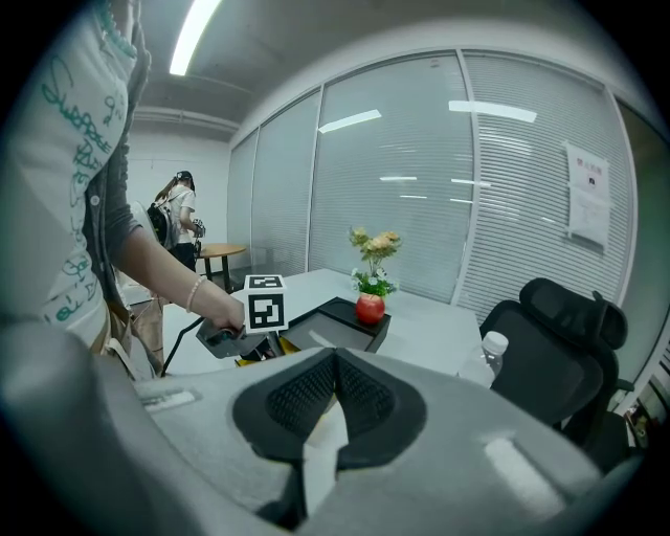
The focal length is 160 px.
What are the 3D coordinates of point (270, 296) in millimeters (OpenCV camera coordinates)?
(-97, 39, 222)

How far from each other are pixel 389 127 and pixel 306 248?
108.4 centimetres

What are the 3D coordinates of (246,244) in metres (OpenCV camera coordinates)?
(-1.295, -0.377, 2.096)

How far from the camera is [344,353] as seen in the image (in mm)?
98

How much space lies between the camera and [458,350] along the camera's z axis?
15.51 inches

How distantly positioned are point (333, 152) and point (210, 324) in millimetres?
1276

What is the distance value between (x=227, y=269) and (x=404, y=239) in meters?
1.961

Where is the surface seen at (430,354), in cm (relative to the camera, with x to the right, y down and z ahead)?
(27.5, 24.4, 38.8)

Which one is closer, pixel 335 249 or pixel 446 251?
pixel 446 251

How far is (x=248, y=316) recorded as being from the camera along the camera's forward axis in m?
0.205

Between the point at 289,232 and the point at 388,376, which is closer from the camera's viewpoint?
the point at 388,376

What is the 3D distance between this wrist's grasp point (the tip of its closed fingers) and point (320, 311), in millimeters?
371

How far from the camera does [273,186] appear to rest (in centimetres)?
151.2

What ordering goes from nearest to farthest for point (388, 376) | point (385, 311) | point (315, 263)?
point (388, 376) < point (385, 311) < point (315, 263)

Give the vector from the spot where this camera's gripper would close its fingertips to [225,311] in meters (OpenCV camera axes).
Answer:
(-0.163, 0.010, 0.105)

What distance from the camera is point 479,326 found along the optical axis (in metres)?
0.647

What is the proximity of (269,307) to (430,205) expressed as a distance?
887 millimetres

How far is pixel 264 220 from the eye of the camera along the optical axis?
1706 mm

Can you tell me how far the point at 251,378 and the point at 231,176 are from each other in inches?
129.31

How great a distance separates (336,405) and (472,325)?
2.118 feet

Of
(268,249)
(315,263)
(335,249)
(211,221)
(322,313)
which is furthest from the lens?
(211,221)

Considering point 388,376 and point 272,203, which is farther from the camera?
point 272,203

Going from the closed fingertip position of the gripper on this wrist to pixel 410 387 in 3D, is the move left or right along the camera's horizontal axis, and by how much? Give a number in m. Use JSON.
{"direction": "right", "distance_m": 0.041}

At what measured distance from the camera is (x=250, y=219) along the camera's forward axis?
1.918m

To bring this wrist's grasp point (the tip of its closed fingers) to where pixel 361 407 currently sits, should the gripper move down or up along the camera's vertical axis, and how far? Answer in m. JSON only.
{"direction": "down", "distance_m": 0.026}

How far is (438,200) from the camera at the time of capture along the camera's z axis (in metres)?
0.706

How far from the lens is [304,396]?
7.3 centimetres
